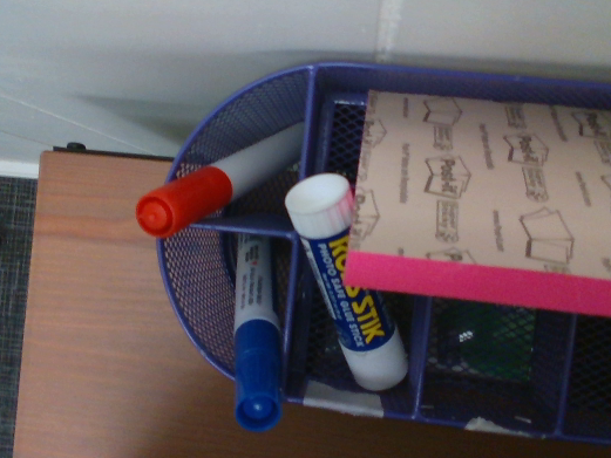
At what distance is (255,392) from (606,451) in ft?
0.59

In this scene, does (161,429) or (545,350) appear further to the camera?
(161,429)

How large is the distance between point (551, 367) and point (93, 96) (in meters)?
0.23

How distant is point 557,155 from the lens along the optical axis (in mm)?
204

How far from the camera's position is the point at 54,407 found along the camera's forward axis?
0.31 m

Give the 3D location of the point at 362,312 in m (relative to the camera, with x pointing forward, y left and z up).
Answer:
(0.212, -0.017, -0.025)

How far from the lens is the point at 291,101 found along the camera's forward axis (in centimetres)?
24.1

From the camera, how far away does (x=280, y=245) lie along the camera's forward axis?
29.7 cm

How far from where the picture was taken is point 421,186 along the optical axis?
18.6 centimetres

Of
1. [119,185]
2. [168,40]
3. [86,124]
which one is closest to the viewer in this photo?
[168,40]

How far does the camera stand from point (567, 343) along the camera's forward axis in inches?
8.08

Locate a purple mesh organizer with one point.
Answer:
(418,403)

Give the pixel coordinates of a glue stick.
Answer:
(347, 286)

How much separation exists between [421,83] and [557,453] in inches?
6.77

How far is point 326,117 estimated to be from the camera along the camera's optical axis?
24.2 cm

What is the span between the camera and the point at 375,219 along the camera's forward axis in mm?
173

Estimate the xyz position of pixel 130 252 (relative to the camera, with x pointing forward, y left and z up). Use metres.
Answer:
(0.307, 0.075, -0.010)

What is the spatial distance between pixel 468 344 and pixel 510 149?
3.45 inches

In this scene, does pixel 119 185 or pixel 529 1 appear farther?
pixel 119 185
